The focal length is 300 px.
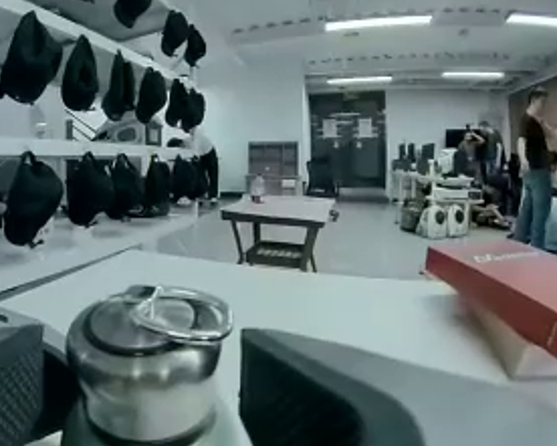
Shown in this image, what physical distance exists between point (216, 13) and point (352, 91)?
8.631ft

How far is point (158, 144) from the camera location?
66.23 inches

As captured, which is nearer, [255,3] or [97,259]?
[97,259]

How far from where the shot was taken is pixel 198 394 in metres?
0.09

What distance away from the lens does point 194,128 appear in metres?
1.66

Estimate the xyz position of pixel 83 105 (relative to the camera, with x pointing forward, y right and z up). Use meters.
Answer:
(0.792, -0.604, 0.380)

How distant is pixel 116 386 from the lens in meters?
0.07

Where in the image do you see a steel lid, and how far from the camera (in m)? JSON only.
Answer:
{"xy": [150, 378], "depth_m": 0.077}

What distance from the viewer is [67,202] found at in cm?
81.7

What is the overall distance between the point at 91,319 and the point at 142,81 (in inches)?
53.10

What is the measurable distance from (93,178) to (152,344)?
0.92 metres

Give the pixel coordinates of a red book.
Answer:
[545, 297]

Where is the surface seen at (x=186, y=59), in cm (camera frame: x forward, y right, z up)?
(159.9, -48.2, 96.9)

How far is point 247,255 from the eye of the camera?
214.3 cm

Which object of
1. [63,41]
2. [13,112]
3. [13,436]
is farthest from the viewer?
[13,112]

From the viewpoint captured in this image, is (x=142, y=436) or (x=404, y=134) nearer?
(x=142, y=436)

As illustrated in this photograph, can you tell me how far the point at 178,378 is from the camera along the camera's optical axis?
0.268 ft

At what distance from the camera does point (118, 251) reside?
1.08m

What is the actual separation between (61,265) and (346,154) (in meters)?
5.00
